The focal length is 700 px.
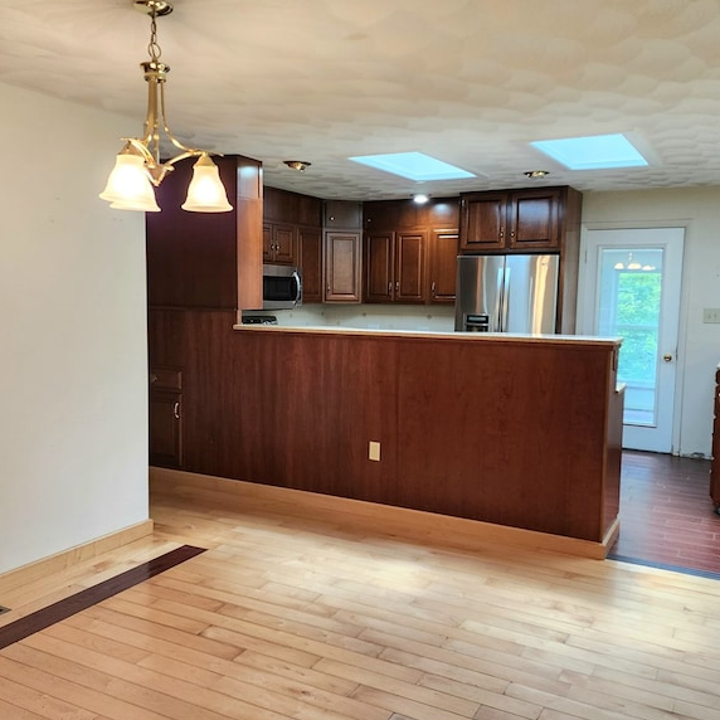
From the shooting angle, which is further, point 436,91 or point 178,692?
point 436,91

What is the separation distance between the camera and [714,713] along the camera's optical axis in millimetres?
2237

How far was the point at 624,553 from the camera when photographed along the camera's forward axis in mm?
3675

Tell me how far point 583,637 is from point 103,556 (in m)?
2.32

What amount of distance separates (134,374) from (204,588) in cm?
124

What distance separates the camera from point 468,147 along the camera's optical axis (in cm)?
419

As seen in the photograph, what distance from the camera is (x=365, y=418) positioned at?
4.23 m

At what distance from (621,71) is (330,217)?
3.90 meters

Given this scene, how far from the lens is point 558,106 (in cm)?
328

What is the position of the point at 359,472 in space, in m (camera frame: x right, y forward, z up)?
(0.00, 4.27, -0.69)

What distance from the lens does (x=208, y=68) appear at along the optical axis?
9.14 ft

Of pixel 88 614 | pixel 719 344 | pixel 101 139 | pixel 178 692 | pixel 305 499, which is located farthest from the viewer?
pixel 719 344

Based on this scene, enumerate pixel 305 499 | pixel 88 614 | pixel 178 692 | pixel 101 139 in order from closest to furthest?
pixel 178 692 → pixel 88 614 → pixel 101 139 → pixel 305 499

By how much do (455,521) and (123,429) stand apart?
74.6 inches

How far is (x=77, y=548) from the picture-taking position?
342 cm

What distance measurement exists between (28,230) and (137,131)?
877mm

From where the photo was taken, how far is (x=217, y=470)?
4.74 metres

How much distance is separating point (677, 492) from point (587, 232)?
7.77ft

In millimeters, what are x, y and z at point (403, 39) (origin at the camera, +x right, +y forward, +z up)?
(150, 2456, 1112)

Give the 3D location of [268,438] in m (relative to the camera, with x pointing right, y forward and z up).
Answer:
(-0.60, 4.55, -0.51)

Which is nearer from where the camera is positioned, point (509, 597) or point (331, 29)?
point (331, 29)

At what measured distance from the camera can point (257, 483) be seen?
459 centimetres

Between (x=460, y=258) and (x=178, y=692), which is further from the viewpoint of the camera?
(x=460, y=258)
